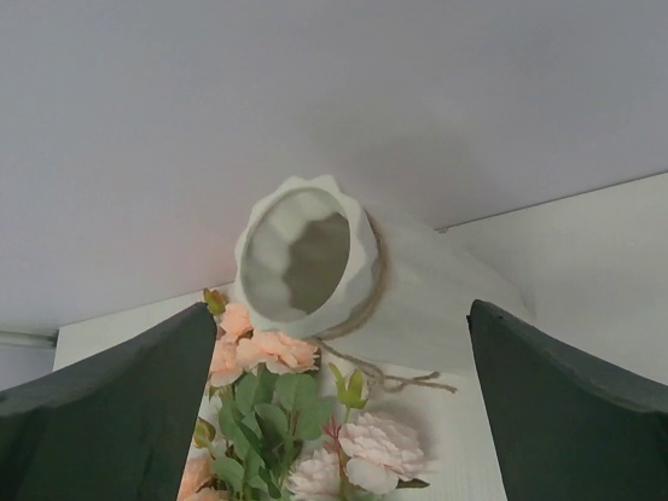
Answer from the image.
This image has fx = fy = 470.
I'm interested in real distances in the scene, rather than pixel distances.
Measure the straight-line distance from the spot at pixel (4, 309) to the spot at pixel (192, 149). No need to be exact.
Answer: The distance is about 566 millimetres.
Which sits in front relative to the camera, the spot at pixel (4, 309) or the spot at pixel (192, 149)?
Answer: Should be the spot at pixel (192, 149).
How far apart, point to point, are the spot at pixel (127, 213) and the spot at pixel (416, 192)? No need to be exact.
Answer: The distance is about 228 millimetres.
Please determine how far apart the spot at pixel (291, 460) and the spot at pixel (203, 476) are. No need to be exact.
Answer: roughly 107 millimetres
Estimate the distance between the camera and the spot at pixel (127, 213). No need to be exact.
Answer: Close to 379 millimetres.
